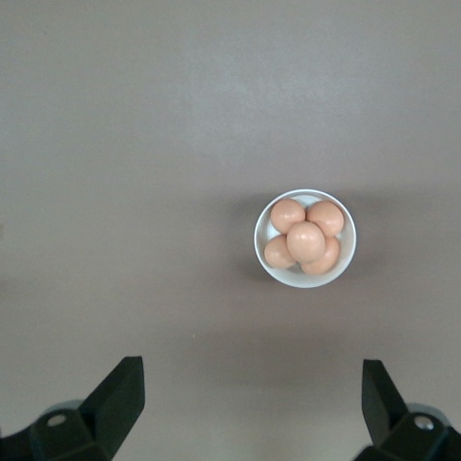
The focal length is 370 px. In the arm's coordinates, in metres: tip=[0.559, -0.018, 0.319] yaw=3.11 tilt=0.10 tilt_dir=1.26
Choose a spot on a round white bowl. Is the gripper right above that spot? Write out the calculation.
Round white bowl: pixel (258, 240)
Going straight down, the gripper lands at: (276, 231)
Offset right in the picture ≈ -0.022 m
Offset up in the picture ≈ -0.013 m
Picture right, in the arm's axes = (cos(yaw), sin(yaw)) = (cos(3.11), sin(3.11)) = (-1.000, 0.032)
Picture up, in the arm's axes = (-sin(yaw), cos(yaw)) = (-0.032, -1.000)
Move = offset right × picture right + offset up × picture up = -0.022 × (-1.000, 0.032) + (-0.013) × (-0.032, -1.000) = (0.022, 0.012) m
New position = tip + move = (0.559, -0.018) + (0.022, 0.012) = (0.581, -0.006) m
Distance to move = √(0.022² + 0.012²) = 0.025 m
Lined up (within 0.02 m)? 0.025 ≥ 0.02, so no
